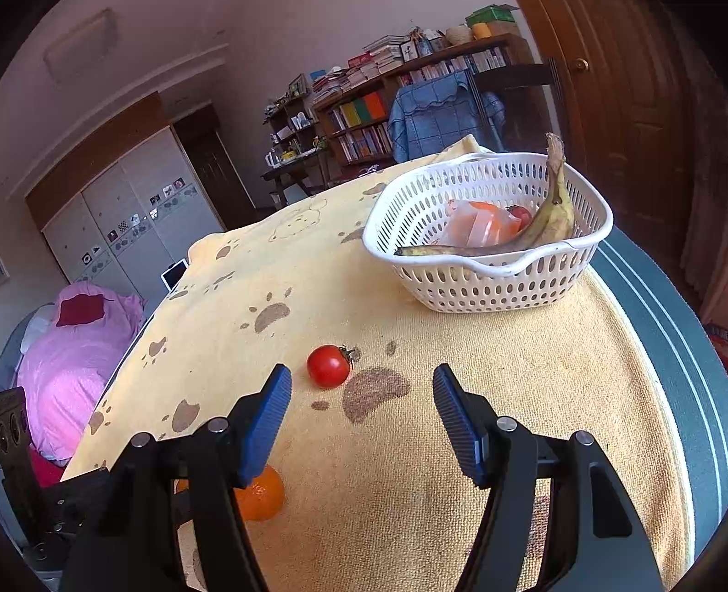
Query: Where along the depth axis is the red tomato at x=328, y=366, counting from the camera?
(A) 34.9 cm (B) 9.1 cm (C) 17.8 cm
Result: (C) 17.8 cm
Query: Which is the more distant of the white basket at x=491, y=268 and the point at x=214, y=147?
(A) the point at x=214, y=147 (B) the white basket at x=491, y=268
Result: (A) the point at x=214, y=147
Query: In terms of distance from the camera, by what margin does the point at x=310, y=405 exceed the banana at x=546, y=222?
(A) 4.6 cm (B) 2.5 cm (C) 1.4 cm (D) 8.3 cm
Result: (A) 4.6 cm
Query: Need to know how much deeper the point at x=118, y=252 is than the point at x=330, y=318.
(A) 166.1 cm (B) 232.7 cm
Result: (B) 232.7 cm
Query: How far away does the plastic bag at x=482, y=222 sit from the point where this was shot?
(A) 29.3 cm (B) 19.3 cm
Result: (B) 19.3 cm
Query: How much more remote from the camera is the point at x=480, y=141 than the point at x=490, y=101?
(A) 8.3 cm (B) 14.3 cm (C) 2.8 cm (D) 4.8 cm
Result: (B) 14.3 cm
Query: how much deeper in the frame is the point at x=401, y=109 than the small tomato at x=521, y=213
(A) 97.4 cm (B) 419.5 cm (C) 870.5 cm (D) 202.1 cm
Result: (A) 97.4 cm
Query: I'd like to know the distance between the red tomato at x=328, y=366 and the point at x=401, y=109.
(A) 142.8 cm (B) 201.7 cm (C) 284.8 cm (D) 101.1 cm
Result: (A) 142.8 cm
